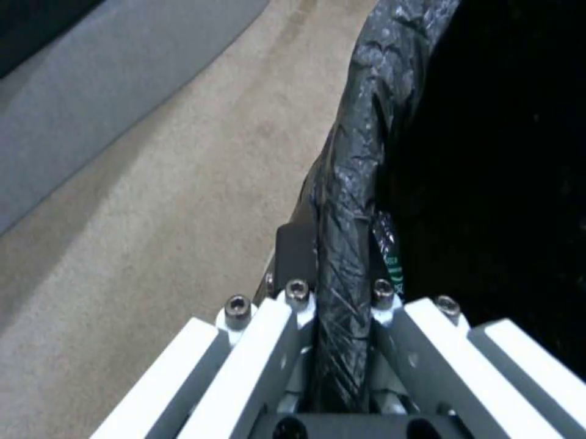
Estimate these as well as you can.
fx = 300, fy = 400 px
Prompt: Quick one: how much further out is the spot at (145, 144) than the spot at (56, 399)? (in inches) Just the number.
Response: 8.2

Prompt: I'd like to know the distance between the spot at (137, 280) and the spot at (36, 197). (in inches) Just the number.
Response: 8.0

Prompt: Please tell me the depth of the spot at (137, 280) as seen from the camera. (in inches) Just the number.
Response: 18.4

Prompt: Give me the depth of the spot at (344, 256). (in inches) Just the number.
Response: 3.7

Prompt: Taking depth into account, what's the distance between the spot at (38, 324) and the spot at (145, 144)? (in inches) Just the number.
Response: 11.4

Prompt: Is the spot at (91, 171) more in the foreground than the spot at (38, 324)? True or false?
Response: False.

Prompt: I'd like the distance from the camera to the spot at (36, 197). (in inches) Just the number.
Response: 19.1

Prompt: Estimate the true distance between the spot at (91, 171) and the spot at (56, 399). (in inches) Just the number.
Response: 11.7

